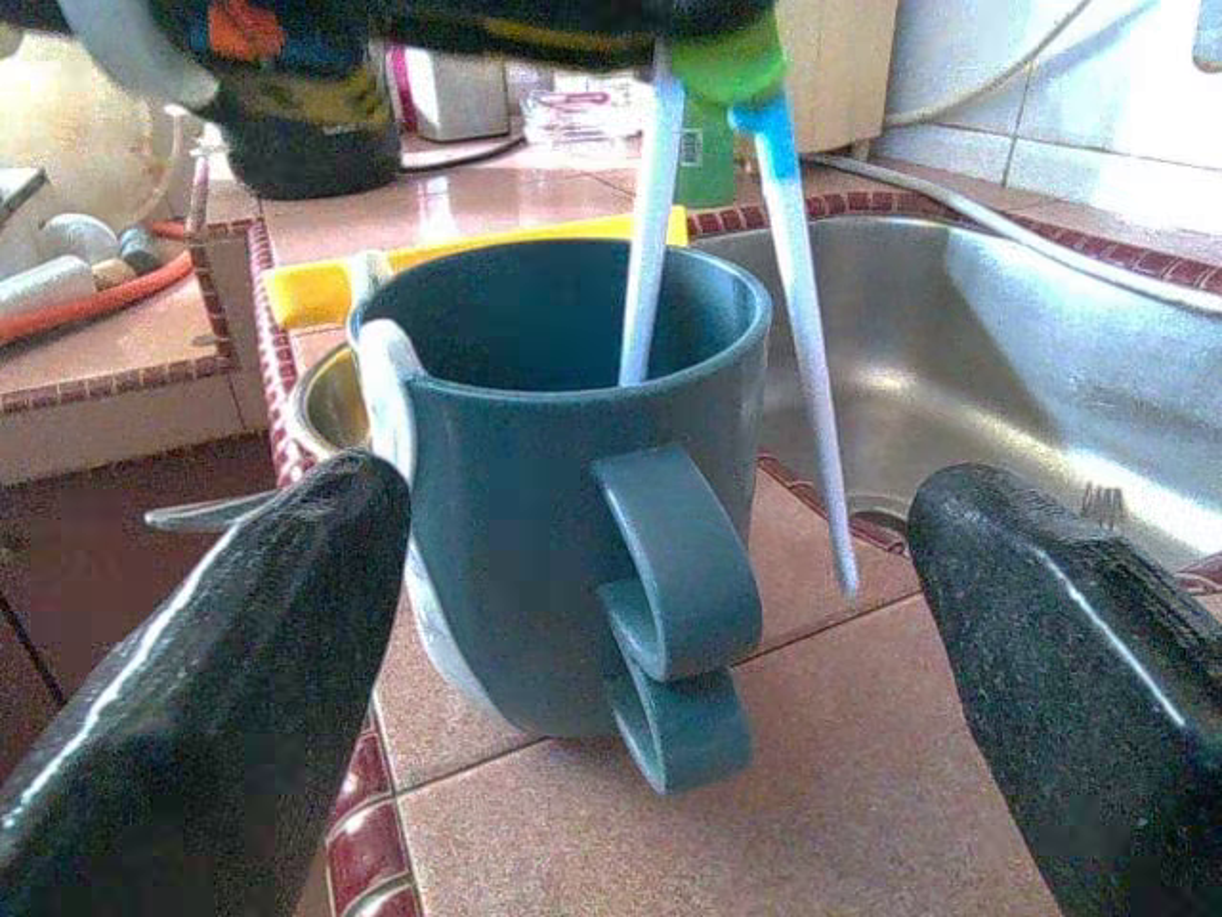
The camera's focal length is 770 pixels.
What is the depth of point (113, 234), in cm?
81.8
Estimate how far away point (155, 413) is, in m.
0.637
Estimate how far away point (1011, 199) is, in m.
0.553
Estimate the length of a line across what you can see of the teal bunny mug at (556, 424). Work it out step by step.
Actual size ≈ 11.0 cm
Edges: (547, 734), (562, 242)
Size in pixels = √((562 − 547)² + (734 − 242)²) = 492 px
